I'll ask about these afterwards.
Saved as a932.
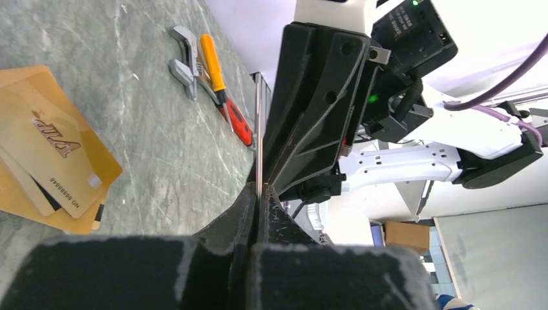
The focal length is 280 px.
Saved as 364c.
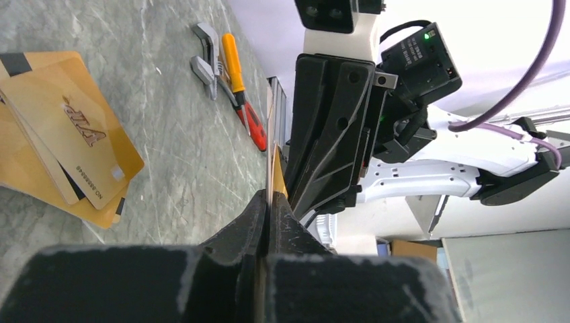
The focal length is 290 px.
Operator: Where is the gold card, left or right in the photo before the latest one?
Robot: left
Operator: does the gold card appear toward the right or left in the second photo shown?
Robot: left
